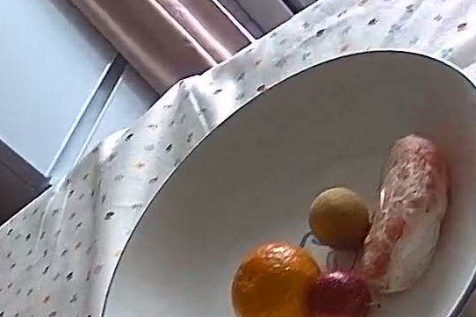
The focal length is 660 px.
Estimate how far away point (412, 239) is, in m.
0.242
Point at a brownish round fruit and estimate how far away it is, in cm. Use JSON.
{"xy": [339, 215], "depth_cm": 27.4}
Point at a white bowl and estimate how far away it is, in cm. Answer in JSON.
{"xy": [396, 99], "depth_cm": 29.4}
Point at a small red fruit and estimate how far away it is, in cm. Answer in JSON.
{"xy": [341, 301], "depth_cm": 24.6}
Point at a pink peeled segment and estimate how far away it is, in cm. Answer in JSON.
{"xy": [411, 211], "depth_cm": 24.4}
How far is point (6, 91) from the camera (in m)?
1.059
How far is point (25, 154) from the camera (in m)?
1.062
